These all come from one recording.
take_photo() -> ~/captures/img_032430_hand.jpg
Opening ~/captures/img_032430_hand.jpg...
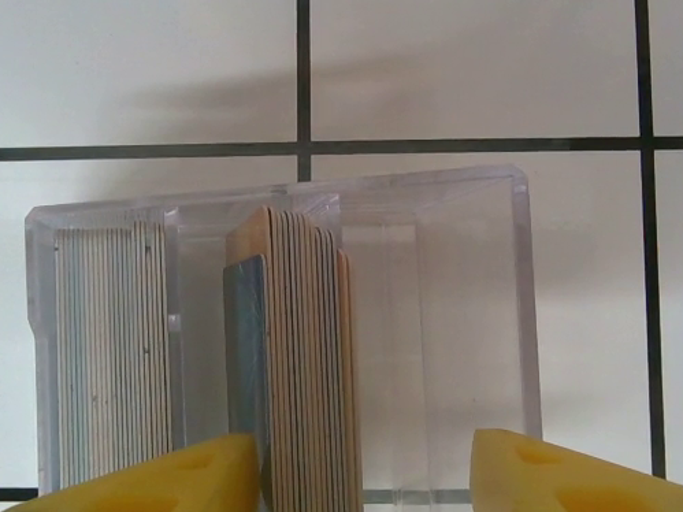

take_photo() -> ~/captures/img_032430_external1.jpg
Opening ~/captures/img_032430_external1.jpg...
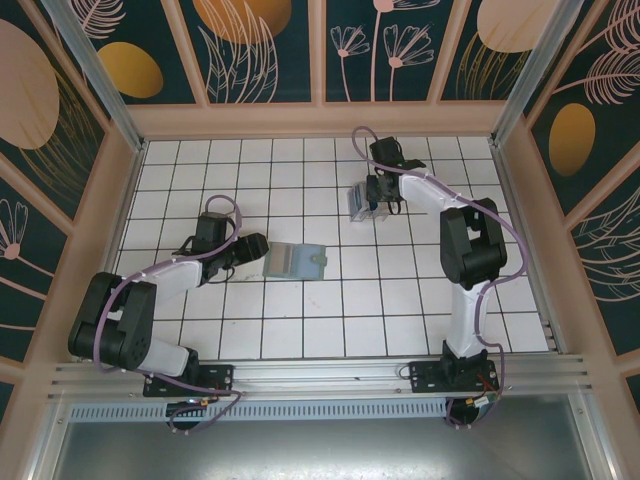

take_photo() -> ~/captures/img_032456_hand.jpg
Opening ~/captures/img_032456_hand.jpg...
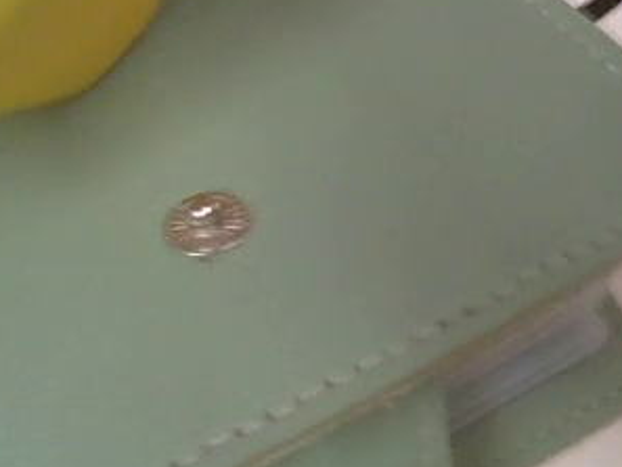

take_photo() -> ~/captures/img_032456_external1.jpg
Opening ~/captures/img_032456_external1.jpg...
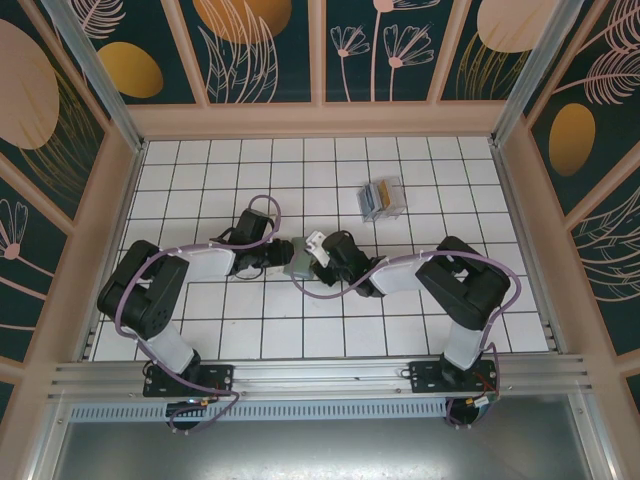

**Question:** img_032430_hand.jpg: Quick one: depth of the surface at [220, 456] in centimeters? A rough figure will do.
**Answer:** 8 cm

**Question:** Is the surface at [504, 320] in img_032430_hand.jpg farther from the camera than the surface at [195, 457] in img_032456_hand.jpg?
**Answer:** yes

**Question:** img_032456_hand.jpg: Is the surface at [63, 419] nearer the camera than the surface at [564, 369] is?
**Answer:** yes

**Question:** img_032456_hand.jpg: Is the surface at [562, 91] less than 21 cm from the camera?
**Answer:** yes

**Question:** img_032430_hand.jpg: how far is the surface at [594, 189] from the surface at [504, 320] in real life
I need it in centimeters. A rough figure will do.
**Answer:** 5 cm

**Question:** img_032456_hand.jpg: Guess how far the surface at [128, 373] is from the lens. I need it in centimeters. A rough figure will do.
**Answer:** 7 cm

